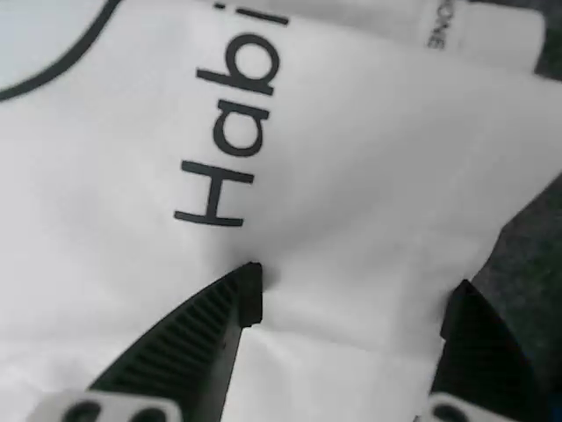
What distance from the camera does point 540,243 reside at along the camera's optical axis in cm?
13.3

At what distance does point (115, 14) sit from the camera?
12.8cm

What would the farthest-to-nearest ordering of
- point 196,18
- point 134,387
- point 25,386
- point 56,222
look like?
point 25,386 > point 56,222 > point 196,18 > point 134,387

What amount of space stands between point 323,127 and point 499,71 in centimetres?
6.0

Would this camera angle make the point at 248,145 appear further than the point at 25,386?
No

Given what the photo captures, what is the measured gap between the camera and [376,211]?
14.7cm

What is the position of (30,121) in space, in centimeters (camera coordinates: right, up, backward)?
(-9.1, 3.1, -13.9)

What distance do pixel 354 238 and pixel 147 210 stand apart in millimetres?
79

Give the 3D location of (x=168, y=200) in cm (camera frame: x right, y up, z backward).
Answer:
(-4.6, 0.4, -14.9)

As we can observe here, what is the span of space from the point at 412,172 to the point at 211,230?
7.8 centimetres

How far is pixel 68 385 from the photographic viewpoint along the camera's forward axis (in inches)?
6.74

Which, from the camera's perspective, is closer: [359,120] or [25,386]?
[359,120]

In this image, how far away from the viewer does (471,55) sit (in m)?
0.130

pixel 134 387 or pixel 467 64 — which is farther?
pixel 467 64

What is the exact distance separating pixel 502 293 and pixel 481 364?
44 millimetres

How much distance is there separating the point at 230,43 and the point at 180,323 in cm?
9.1

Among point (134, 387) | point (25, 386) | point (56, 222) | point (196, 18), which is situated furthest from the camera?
point (25, 386)

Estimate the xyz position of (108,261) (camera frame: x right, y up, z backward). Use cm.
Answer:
(-7.1, -2.0, -15.6)

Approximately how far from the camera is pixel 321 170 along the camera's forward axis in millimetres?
142

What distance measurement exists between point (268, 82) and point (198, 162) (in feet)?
0.124

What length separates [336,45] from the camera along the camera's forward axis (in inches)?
5.15

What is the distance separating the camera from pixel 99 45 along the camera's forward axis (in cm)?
13.2

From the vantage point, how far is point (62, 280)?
0.514ft
